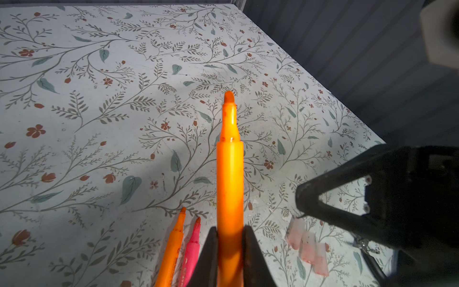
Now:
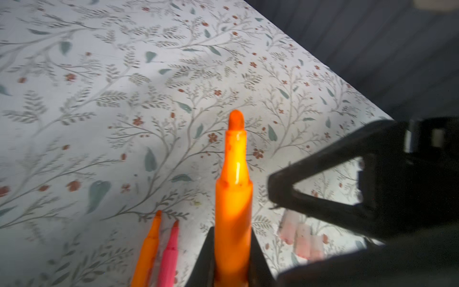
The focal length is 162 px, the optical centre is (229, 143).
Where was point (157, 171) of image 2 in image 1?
[181, 172]
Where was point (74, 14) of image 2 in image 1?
[112, 26]
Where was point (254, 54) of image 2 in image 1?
[265, 74]
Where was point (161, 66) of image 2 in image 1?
[185, 79]
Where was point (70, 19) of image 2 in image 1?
[109, 30]
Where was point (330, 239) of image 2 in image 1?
[331, 248]
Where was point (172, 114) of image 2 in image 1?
[194, 122]
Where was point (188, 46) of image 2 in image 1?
[209, 63]
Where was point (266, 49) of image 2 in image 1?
[276, 71]
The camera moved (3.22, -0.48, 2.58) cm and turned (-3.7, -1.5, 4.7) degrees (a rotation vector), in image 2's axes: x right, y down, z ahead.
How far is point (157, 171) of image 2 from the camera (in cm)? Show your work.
In image 1: (181, 172)
Lens distortion: small
Without the rotation = (181, 172) rotated by (3.7, 1.5, -4.7) degrees = (188, 165)
Shift in x = 188 - 157 = 31 px
Pixels from centre = 188 - 229 = -41 px
Depth = (focal length * move right - pixels from centre * move ahead) / shift = (162 * 3.22 - (-41) * 2.58) / 31 = (521.64 - (-105.78)) / 31 = 627.42 / 31 = 20.2 cm
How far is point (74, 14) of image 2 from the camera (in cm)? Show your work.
In image 1: (112, 26)
Lens distortion: small, but non-square pixels can throw off triangulation
Depth by eye ~ 28.3 cm
